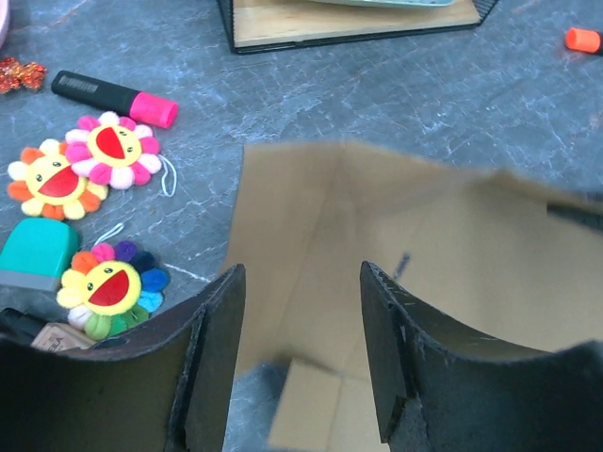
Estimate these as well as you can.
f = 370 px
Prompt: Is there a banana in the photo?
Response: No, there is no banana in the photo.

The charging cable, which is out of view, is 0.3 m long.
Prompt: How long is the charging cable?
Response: The charging cable is 0.3 m long.

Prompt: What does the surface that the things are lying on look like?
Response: It is a dark grey surface with lighter, marble-like streaks.

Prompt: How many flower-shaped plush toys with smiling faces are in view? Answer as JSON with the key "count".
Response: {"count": 3}

Prompt: the pink highlighter @ (x=113, y=97) or the spot at (x=554, y=22) nearer to camera
Return JSON.
Response: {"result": "pink highlighter @ (x=113, y=97)"}

